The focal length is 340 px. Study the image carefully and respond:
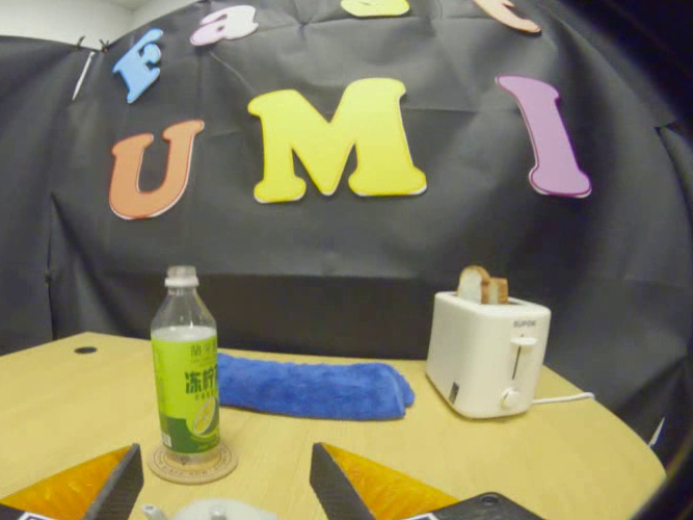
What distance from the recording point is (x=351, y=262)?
0.633 m

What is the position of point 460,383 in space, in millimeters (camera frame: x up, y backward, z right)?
(-171, -402, 165)

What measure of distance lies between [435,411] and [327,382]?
0.564 feet

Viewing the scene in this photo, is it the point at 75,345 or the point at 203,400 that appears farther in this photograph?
the point at 75,345

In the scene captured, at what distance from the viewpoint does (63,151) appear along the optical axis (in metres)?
0.778

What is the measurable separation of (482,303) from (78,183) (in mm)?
1081

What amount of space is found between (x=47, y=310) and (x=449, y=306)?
1074 mm

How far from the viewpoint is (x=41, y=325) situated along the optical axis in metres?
0.662

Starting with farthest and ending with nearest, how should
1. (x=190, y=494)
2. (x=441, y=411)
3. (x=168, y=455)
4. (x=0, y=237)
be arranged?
(x=0, y=237)
(x=441, y=411)
(x=168, y=455)
(x=190, y=494)

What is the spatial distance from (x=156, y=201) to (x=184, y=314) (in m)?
0.619

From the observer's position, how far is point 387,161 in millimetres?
639

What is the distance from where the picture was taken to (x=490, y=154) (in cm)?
58.6

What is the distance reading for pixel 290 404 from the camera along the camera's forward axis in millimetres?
400

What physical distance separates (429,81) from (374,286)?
0.527 meters

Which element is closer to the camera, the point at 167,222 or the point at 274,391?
the point at 274,391

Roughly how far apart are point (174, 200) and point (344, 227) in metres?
0.416

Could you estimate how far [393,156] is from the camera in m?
0.636

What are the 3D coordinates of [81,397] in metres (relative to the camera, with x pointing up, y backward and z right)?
(-0.224, -0.326, -0.368)

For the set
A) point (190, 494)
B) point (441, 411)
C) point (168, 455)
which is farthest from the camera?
point (441, 411)

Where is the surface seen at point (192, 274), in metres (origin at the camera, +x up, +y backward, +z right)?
(-0.012, -0.271, -0.134)

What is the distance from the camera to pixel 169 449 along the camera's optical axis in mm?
230

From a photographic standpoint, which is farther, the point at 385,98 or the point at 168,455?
the point at 385,98

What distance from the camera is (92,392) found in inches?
13.83
